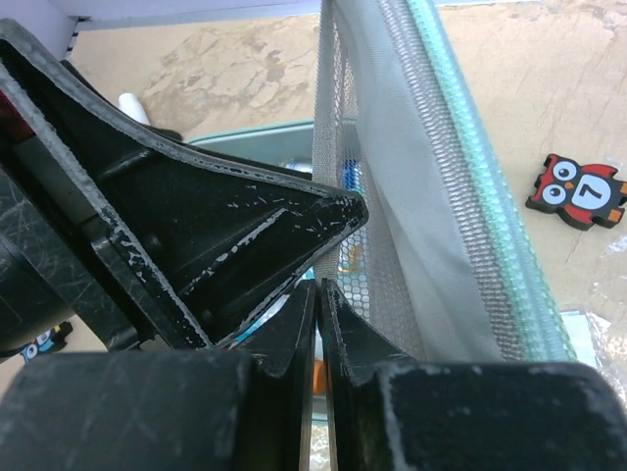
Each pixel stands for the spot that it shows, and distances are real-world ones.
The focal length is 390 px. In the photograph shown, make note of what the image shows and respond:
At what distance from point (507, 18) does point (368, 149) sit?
339 millimetres

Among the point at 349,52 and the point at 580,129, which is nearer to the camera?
the point at 349,52

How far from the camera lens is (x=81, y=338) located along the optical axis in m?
0.479

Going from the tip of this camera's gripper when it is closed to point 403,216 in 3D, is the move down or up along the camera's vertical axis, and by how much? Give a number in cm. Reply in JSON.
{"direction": "up", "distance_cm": 2.8}

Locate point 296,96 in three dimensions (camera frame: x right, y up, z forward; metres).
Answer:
(-0.030, 0.173, 0.461)

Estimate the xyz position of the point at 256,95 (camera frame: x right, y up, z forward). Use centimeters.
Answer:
(-8.1, 18.2, 48.1)

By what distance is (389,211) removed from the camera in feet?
0.563

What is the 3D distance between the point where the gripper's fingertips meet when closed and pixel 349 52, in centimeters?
11.6

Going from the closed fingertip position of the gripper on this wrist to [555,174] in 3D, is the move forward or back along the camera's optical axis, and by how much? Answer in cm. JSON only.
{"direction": "forward", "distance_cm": 18.1}

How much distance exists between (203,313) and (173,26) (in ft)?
1.918

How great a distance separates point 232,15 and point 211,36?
42mm

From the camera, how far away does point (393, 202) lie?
167 millimetres

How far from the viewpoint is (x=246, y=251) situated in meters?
0.131

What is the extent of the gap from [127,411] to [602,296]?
1.235 ft

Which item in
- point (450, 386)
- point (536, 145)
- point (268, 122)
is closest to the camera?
point (450, 386)

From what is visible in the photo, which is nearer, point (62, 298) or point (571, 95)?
point (62, 298)

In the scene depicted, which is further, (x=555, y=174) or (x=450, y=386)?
(x=555, y=174)

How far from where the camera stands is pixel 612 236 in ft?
1.052

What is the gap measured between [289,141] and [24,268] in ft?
0.948

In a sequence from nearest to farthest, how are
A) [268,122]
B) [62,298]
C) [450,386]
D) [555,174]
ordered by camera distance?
[450,386] → [62,298] → [555,174] → [268,122]

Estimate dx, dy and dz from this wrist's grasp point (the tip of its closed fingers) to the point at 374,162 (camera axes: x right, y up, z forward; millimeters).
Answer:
(26, 54, 27)

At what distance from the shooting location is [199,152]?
0.378ft

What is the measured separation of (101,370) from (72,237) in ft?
0.302

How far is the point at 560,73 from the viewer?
0.367 metres

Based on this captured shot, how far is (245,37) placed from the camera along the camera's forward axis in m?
0.511

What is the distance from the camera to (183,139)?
19.77 inches

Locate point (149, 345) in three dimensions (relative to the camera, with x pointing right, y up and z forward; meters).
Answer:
(-0.053, -0.032, 0.118)
